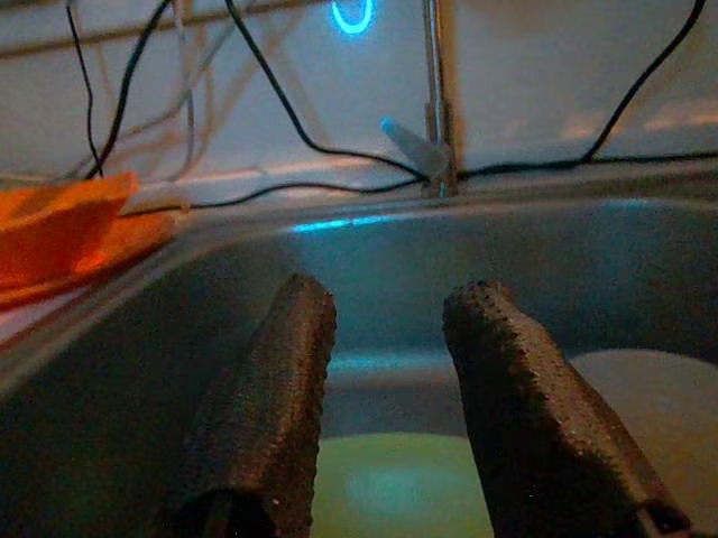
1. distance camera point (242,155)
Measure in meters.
Maybe 0.511 meters.
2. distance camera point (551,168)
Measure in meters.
Maybe 0.480 meters.
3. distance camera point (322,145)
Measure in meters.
Maybe 0.495 meters.
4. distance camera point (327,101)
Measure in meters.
Maybe 0.473 meters.
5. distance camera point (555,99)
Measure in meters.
Maybe 0.463 meters.
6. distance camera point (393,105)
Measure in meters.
Maybe 0.462 meters.
